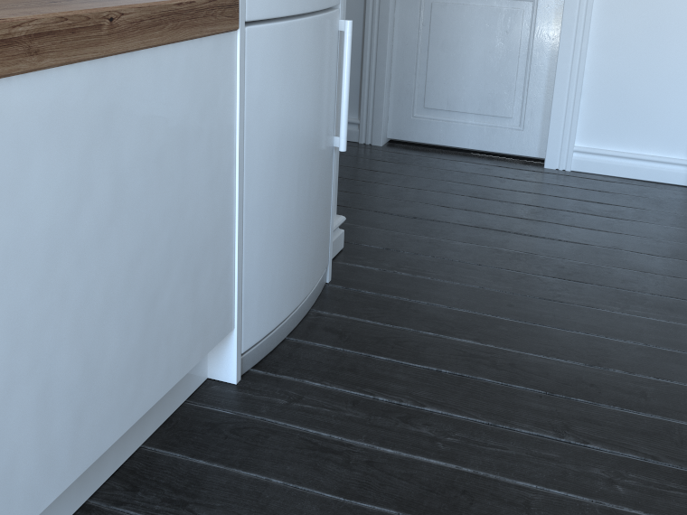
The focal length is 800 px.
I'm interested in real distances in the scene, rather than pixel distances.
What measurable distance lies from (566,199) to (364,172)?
870mm

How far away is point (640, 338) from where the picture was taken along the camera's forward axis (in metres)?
2.16

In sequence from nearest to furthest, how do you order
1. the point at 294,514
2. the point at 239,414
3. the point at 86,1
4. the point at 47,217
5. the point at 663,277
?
the point at 47,217, the point at 86,1, the point at 294,514, the point at 239,414, the point at 663,277

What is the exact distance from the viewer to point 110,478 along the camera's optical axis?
1562mm

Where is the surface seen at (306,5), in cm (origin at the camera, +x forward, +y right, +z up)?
(180, -9, 58)

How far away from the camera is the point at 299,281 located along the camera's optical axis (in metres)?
2.08

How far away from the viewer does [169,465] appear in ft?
5.26

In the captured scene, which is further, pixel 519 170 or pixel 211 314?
pixel 519 170

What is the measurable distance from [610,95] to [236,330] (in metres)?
2.38

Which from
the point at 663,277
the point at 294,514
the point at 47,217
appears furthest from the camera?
the point at 663,277

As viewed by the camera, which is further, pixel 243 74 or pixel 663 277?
pixel 663 277

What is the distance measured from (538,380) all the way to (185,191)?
98cm

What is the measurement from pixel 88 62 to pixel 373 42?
108 inches

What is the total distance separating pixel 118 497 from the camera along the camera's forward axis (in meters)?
1.51

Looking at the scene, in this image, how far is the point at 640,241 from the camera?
9.31 feet

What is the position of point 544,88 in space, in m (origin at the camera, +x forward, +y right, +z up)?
(3.63, 0.94, 0.79)

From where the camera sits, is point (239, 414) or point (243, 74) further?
point (239, 414)

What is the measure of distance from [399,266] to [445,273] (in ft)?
0.48

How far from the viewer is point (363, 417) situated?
1771 millimetres

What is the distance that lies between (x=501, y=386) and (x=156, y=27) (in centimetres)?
115

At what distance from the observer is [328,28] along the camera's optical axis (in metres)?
1.98

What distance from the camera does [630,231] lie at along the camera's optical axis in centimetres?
293

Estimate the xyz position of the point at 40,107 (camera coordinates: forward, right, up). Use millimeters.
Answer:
(1069, -409, 202)
